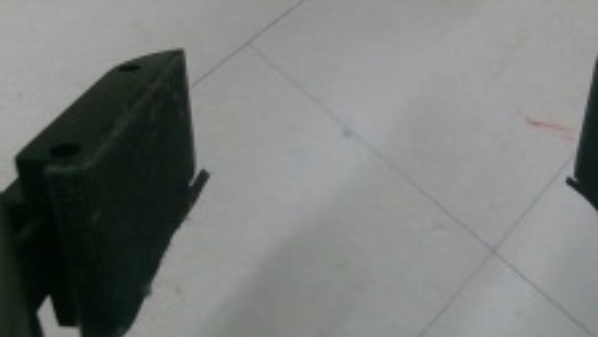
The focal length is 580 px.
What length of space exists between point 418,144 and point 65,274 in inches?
4.05

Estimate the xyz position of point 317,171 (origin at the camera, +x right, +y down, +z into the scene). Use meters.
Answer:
(0.005, 0.001, 0.156)

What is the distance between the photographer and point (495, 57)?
0.169 metres

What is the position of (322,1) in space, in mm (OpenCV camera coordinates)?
(8, -53, 181)

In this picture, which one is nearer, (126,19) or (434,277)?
(434,277)

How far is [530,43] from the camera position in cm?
17.1

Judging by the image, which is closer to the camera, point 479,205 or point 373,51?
point 479,205

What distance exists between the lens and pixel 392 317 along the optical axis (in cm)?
13.9

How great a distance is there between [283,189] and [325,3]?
0.065 meters

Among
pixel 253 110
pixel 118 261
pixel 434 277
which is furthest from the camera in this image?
pixel 253 110

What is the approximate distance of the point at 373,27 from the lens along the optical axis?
0.176 meters

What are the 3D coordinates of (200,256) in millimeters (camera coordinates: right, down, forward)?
(-24, 22, 147)

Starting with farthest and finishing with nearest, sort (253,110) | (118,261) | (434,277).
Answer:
(253,110)
(434,277)
(118,261)

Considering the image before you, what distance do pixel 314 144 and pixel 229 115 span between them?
0.026m

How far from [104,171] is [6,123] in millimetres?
105

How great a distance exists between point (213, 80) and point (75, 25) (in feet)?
0.158

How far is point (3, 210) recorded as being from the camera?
0.077m

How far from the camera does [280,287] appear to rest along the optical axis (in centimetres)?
14.3

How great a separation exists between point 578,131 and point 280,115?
0.278 ft

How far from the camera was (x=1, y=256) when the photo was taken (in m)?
0.068

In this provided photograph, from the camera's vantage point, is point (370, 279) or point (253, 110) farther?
point (253, 110)

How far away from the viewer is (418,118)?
16.2 cm

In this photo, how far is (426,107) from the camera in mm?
163
